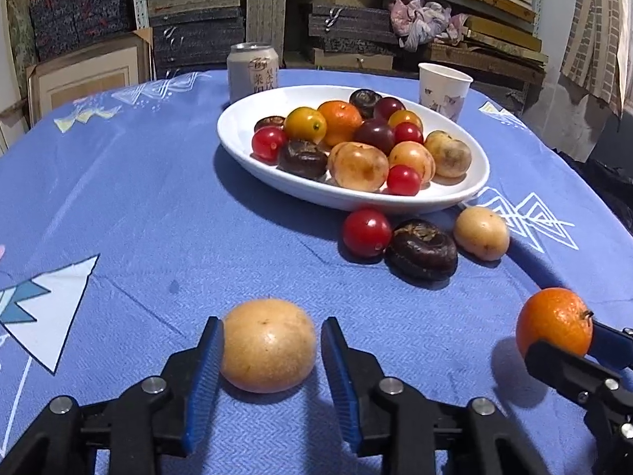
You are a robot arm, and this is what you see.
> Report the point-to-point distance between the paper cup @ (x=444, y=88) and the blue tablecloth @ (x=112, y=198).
37.8 cm
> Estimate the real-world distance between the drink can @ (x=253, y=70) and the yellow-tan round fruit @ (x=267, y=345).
32.7 cm
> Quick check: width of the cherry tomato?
3.0 cm
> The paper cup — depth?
29.8 cm
